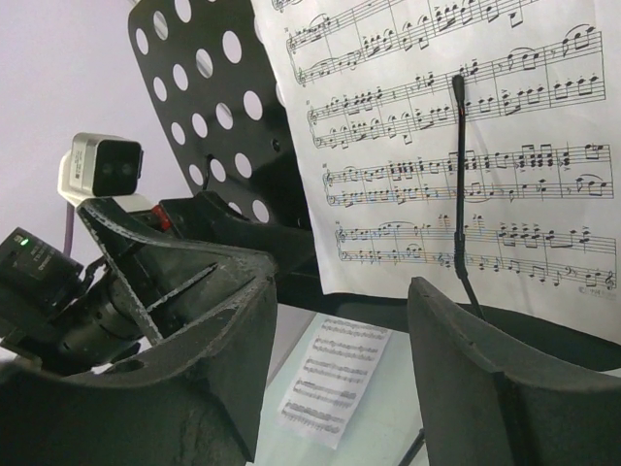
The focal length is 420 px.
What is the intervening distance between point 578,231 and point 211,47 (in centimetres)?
28.3

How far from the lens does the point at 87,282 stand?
0.320 metres

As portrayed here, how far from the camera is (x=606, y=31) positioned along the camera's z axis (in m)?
0.143

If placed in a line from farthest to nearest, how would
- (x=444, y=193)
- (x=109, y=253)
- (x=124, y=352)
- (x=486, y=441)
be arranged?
1. (x=124, y=352)
2. (x=109, y=253)
3. (x=444, y=193)
4. (x=486, y=441)

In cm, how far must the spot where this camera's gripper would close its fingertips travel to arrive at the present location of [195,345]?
7.1

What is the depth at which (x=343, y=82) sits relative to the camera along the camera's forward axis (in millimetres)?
246

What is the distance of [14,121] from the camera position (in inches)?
29.03

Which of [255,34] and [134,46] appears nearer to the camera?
[255,34]

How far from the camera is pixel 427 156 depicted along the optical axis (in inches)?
8.83

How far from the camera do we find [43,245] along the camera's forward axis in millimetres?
309

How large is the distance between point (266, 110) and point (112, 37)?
665mm

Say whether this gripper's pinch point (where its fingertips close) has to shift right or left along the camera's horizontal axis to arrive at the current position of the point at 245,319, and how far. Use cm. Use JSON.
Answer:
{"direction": "left", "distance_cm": 2.7}

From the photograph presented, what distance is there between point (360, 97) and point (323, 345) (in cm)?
81.2

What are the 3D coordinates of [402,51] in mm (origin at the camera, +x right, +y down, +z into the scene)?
(47, -92, 210)

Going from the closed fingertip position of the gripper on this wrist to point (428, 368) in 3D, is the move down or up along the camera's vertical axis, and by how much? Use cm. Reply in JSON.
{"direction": "down", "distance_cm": 2.0}

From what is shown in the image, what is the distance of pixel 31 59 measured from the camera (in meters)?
0.744

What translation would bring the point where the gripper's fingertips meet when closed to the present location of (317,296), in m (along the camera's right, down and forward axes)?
(-0.005, 0.032, 0.176)

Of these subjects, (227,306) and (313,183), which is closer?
(227,306)

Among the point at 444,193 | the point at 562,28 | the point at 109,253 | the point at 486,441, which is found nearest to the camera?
the point at 486,441

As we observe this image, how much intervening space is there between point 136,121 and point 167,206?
602 millimetres

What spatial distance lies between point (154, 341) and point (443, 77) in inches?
8.41

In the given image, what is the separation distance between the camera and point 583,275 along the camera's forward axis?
0.183 metres

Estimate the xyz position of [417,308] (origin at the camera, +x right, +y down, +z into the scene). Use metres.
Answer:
(0.033, 0.023, 0.127)

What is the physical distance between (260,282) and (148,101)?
83.8 centimetres

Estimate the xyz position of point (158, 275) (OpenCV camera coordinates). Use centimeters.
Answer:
(-9.1, 2.6, 26.1)

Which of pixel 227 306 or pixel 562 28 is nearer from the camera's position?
pixel 227 306

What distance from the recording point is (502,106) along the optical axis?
0.602 feet
